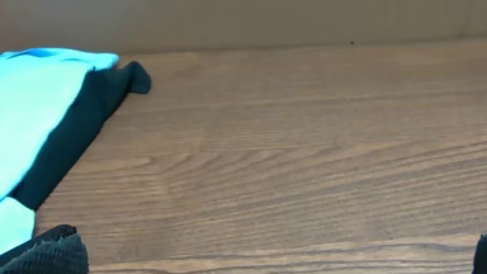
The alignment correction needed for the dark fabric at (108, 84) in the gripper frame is 201 millimeters to the left and 121 millimeters down.
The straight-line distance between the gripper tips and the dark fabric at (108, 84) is 439 millimeters.
